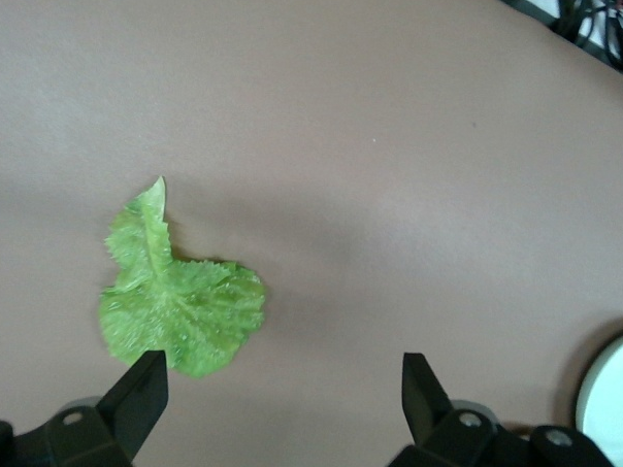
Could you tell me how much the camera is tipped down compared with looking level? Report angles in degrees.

Around 72 deg

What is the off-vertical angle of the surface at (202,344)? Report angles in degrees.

Around 85 deg

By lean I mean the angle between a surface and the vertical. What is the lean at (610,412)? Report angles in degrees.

Around 89 deg

